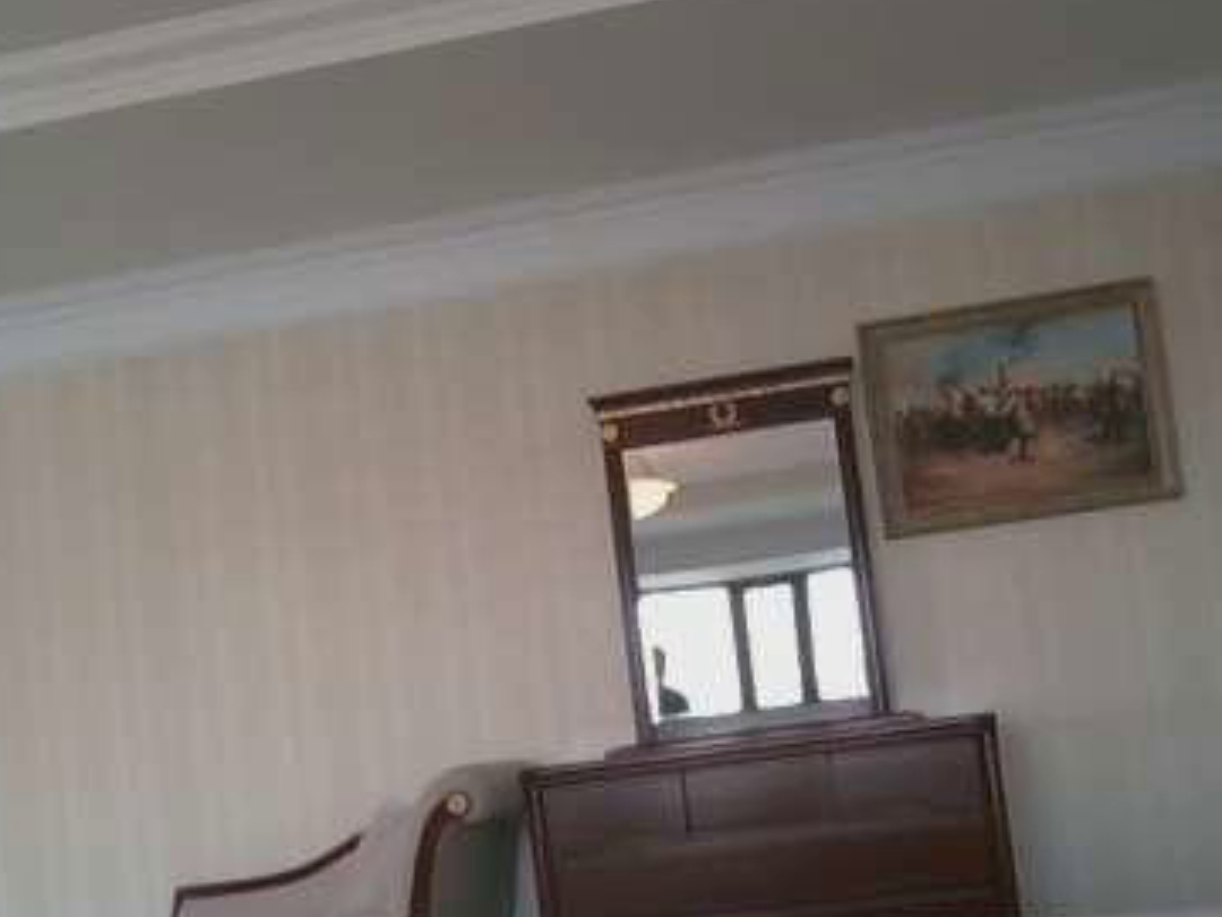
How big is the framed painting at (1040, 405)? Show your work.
Physical size ≈ 77.4 cm
Endpoints: (873, 431), (1165, 386)
Size in pixels = √((1165 − 873)² + (431 − 386)²) = 295 px
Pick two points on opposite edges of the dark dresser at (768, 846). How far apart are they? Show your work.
Physical size ≈ 111.7 cm
Endpoints: (536, 878), (1003, 814)
Size in pixels = √((1003 − 536)² + (878 − 814)²) = 471 px
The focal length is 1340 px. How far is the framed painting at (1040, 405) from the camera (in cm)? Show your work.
Depth = focal length × physical size ÷ size in pixels = 1340 × 77.4 ÷ 295 = 351.6 cm
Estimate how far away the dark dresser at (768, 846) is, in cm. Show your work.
Depth = focal length × physical size ÷ size in pixels = 1340 × 111.7 ÷ 471 = 317.8 cm
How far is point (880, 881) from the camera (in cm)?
312.2
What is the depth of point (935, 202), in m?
3.646
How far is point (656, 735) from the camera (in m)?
3.642
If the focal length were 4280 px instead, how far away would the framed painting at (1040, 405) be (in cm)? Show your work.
Depth = focal length × physical size ÷ size in pixels = 4280 × 77.4 ÷ 295 = 1123.0 cm
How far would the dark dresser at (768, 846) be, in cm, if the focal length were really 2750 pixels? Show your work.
Depth = focal length × physical size ÷ size in pixels = 2750 × 111.7 ÷ 471 = 652.2 cm
